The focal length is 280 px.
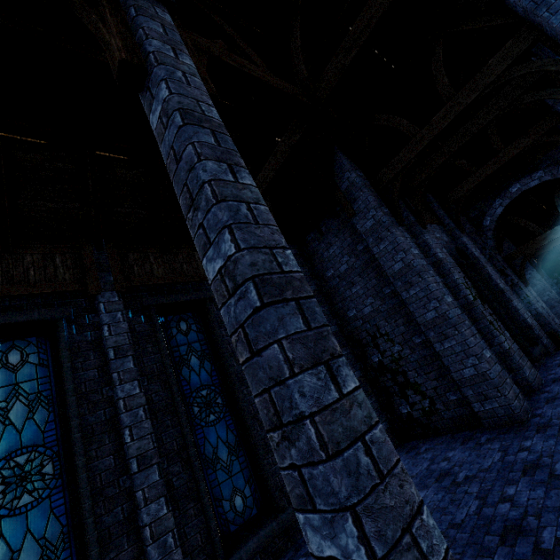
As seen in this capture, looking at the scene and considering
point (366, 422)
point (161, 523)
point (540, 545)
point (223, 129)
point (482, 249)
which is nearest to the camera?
point (366, 422)

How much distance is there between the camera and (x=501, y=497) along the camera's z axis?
13.4ft

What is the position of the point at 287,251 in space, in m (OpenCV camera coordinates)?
(0.06, -0.20, 2.01)

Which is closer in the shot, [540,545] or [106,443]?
[540,545]

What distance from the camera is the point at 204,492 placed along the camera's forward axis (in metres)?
5.06

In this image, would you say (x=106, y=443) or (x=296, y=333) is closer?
(x=296, y=333)

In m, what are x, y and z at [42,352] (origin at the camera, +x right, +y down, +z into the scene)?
(-4.33, 1.33, 5.17)

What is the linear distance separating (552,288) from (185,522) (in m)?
23.9

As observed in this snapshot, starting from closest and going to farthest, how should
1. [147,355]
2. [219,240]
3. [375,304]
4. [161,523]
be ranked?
[219,240], [161,523], [147,355], [375,304]

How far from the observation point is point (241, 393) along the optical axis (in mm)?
6442

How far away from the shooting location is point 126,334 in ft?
18.5

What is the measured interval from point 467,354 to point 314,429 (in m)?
6.73

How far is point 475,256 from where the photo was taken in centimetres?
1118

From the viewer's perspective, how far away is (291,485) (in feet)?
4.98

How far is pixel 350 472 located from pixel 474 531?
13.3 ft

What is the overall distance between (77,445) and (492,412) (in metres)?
8.13

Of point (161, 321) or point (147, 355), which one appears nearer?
point (147, 355)

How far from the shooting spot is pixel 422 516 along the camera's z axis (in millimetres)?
1394

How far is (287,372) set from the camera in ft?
4.94

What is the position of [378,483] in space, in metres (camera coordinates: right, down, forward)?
(0.48, 0.98, 1.37)

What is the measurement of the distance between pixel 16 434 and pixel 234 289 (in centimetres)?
524

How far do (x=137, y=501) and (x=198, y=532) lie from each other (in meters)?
1.23

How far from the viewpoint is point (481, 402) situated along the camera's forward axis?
254 inches
